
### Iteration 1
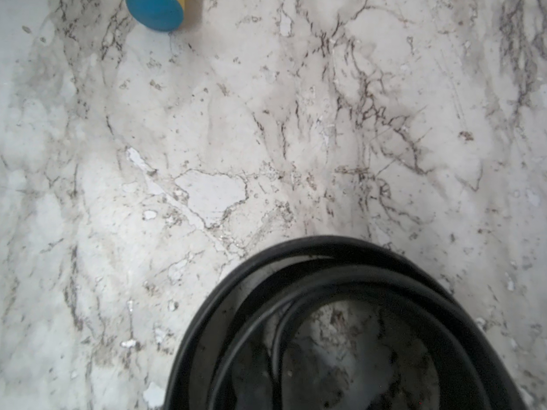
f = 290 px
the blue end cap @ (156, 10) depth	13.0 centimeters
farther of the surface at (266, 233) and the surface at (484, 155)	the surface at (484, 155)
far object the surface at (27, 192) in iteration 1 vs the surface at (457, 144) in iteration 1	the surface at (457, 144) in iteration 1
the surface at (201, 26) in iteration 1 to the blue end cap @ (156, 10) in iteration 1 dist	2.4 centimeters

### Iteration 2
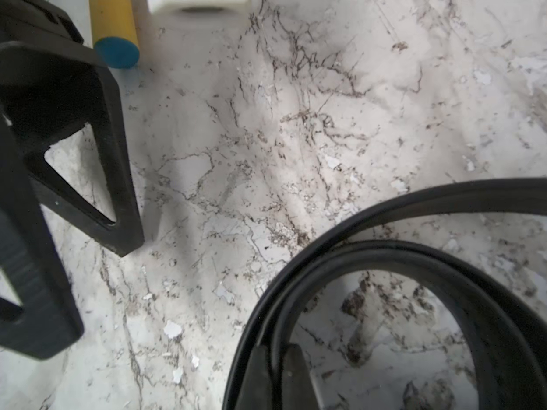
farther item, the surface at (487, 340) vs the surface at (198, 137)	the surface at (198, 137)
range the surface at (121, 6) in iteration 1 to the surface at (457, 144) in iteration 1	18.3 centimeters

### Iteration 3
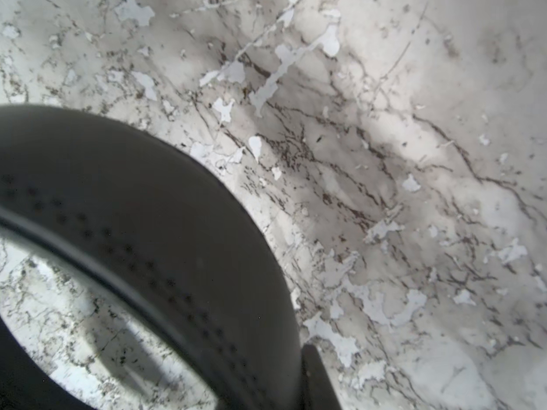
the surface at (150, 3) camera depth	11.8 centimeters

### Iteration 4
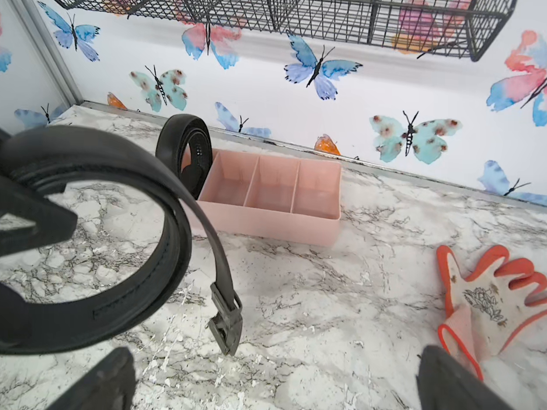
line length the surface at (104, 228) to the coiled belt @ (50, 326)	34.6 centimeters

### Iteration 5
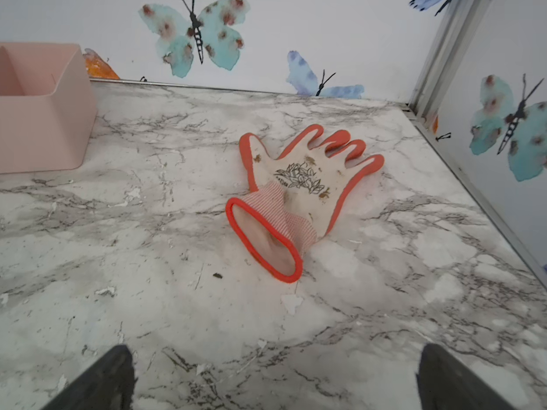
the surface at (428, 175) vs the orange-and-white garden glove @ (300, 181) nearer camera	the orange-and-white garden glove @ (300, 181)
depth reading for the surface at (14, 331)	17.4 centimeters
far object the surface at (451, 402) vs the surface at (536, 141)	the surface at (536, 141)
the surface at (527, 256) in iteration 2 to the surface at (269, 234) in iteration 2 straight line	11.0 centimeters
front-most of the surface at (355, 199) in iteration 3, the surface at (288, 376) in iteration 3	the surface at (288, 376) in iteration 3
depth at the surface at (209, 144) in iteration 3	12.5 centimeters
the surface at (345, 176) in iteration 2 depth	14.6 centimeters
